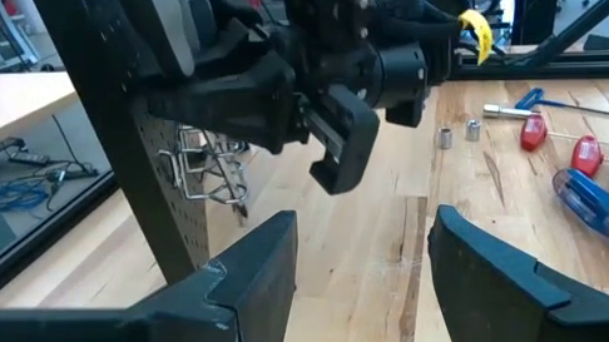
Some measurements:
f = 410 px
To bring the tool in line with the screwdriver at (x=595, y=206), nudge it right.
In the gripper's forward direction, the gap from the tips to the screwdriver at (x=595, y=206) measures 202 mm.
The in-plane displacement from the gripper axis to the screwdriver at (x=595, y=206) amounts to 207 mm right and 93 mm down.
